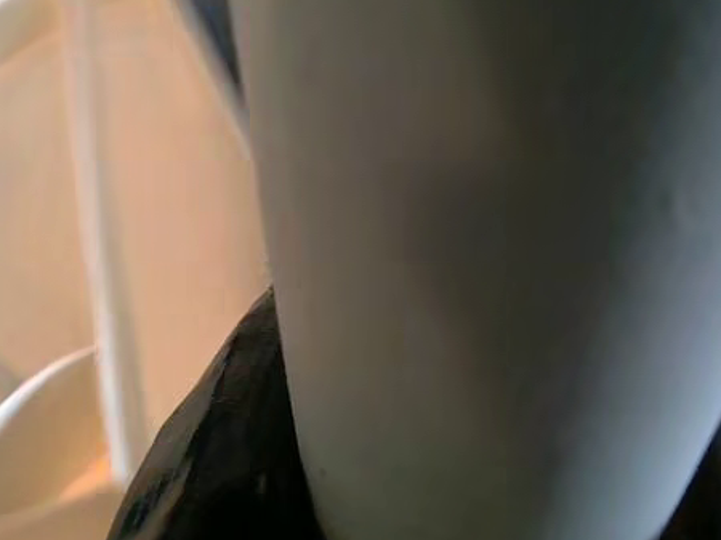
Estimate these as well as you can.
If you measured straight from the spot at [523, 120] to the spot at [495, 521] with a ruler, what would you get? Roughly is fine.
The direct distance between the spot at [523, 120] and the spot at [495, 521] works out to 0.03 metres.
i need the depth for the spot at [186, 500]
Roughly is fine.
In camera coordinates, the spot at [186, 500] has a depth of 0.06 metres.
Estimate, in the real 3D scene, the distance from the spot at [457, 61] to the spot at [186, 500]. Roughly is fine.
The Euclidean distance from the spot at [457, 61] to the spot at [186, 500] measures 0.04 metres.
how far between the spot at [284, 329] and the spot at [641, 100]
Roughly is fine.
Straight-line distance, the spot at [284, 329] to the spot at [641, 100]: 0.04 metres.
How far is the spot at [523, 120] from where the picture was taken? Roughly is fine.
Seen from the camera, the spot at [523, 120] lies at a depth of 0.04 metres.
